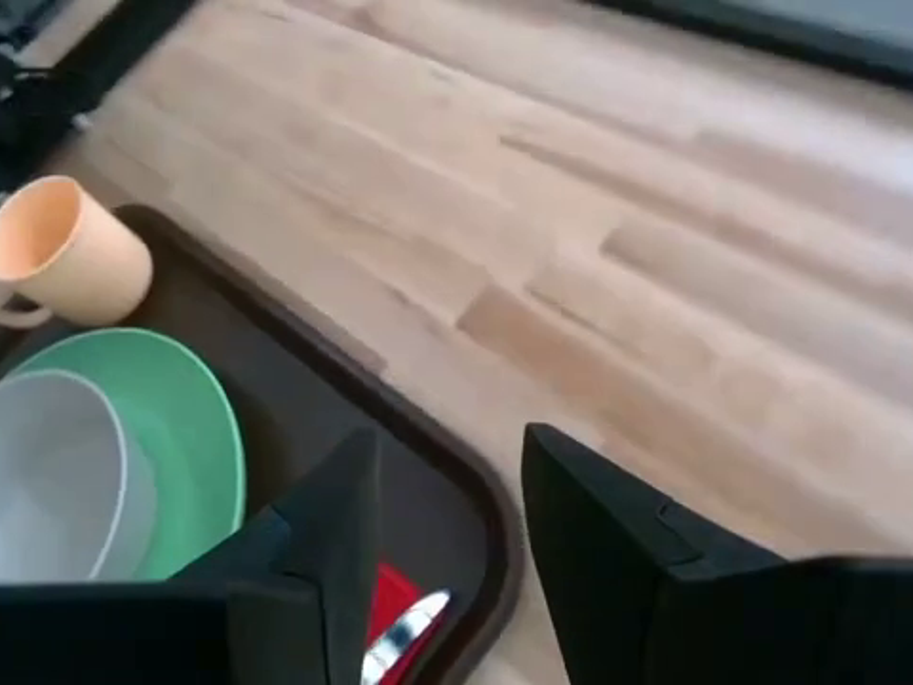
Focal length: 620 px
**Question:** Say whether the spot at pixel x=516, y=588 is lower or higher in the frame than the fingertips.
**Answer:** Lower.

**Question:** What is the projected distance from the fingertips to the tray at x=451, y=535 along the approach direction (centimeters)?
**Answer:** 18.6 centimeters.

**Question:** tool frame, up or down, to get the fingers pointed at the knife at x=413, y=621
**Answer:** Down.

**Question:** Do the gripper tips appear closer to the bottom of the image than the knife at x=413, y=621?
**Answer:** No.

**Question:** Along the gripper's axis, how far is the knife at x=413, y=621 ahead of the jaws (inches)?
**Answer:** 6.0 inches.

